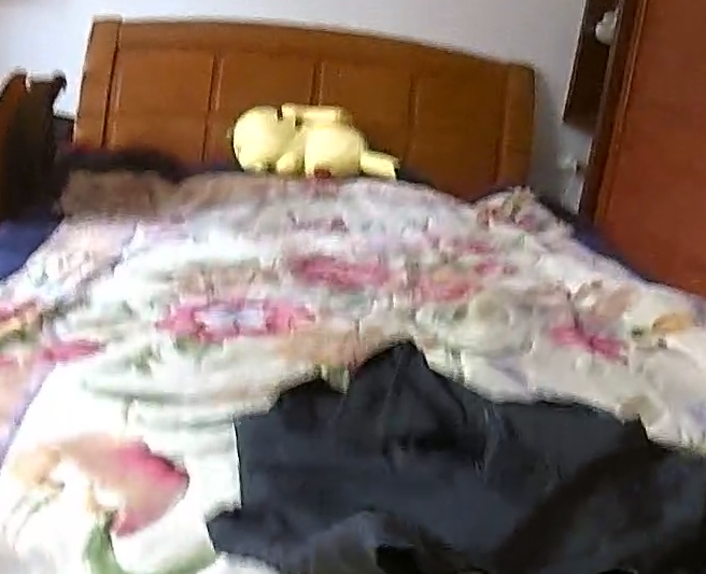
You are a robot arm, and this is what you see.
<question>The flowered blanket at (346, 290) and the point at (577, 21): distance, in feet? Use a full sentence.</question>
<answer>The distance from the flowered blanket at (346, 290) to the point at (577, 21) is 5.5 ft.</answer>
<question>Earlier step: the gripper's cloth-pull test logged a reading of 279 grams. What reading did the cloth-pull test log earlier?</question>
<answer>279 grams</answer>
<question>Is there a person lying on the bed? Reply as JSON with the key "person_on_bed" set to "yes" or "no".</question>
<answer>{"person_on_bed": "no"}</answer>
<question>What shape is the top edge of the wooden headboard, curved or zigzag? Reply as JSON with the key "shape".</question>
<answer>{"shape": "curved"}</answer>
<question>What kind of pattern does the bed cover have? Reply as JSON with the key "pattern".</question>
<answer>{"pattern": "floral"}</answer>
